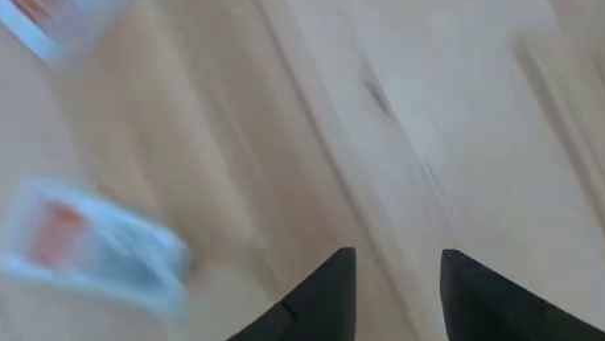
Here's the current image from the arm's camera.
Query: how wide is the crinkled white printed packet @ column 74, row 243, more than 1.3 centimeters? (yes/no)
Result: yes
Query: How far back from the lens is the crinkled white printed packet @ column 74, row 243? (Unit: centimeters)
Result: 14 centimeters
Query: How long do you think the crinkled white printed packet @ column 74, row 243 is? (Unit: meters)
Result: 0.06 meters
